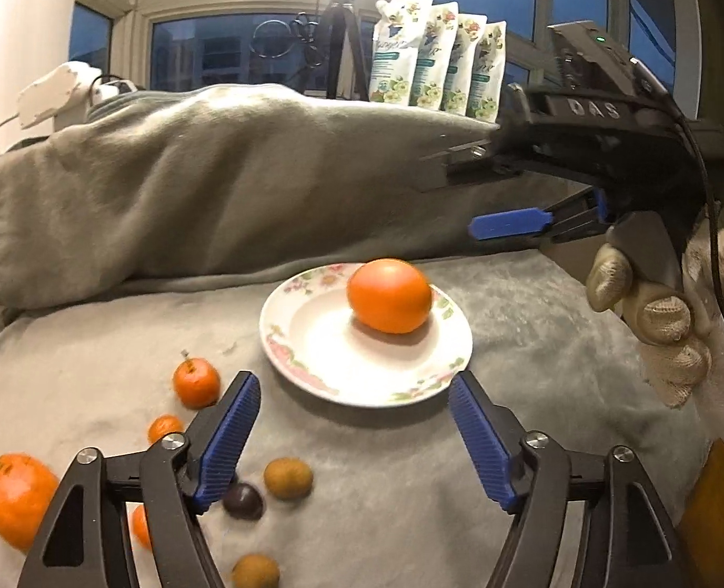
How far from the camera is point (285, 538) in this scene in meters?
0.141

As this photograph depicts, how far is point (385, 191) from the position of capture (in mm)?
352

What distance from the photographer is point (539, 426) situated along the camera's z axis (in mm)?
213

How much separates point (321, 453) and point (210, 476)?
0.471 ft

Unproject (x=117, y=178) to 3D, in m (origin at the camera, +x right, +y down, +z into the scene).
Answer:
(-0.230, -0.108, 0.225)

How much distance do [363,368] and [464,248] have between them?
26.6 cm

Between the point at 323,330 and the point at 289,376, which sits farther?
the point at 323,330

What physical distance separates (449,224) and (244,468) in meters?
0.366

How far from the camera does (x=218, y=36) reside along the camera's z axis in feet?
2.320

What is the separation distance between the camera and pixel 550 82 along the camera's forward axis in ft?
3.581

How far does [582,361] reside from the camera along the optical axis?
0.909 feet

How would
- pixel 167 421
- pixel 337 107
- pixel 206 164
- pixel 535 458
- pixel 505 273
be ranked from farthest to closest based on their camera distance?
pixel 505 273 > pixel 337 107 > pixel 206 164 > pixel 167 421 > pixel 535 458

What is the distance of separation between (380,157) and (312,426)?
269 mm

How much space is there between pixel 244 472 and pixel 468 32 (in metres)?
0.687

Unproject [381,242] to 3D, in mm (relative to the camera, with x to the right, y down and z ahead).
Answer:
(25, -64, 397)

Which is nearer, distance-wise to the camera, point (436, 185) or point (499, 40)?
point (436, 185)

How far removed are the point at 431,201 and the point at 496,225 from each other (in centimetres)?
19.6

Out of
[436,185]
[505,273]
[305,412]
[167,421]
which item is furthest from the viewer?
[505,273]

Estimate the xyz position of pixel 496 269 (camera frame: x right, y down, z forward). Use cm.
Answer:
(18.6, -3.3, 41.9)

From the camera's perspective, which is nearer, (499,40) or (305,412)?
(305,412)

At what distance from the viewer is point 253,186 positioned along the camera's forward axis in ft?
0.974

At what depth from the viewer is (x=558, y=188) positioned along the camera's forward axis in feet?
1.431

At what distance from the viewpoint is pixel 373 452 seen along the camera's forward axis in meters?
0.197
